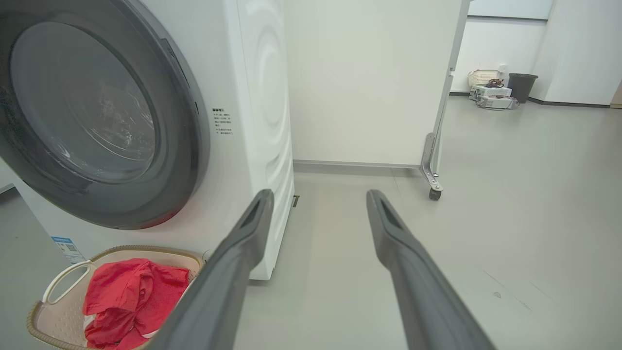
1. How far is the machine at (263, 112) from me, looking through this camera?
That's 51.1 cm.
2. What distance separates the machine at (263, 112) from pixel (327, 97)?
Somewhere around 51.8 cm.
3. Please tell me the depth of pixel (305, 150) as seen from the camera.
108.3 cm.
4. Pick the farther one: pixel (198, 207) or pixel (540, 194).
Pixel (540, 194) lies farther out.
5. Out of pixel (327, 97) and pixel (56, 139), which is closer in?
Should be pixel (56, 139).
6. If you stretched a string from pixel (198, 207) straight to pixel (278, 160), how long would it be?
Best guess: 25.5 cm.
